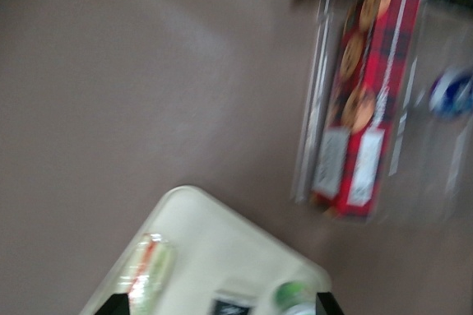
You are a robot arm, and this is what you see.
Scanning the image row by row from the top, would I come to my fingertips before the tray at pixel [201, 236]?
No.
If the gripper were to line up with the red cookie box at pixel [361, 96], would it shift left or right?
Right.
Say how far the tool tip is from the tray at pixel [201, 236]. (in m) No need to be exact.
0.29 metres.
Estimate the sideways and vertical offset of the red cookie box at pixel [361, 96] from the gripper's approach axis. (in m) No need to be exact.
0.12 metres to the right, then 0.12 metres up.
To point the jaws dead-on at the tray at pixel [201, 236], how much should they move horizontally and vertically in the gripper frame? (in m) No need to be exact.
0.05 metres to the left, then 0.05 metres down.
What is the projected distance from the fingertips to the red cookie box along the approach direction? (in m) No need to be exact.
0.18 metres.
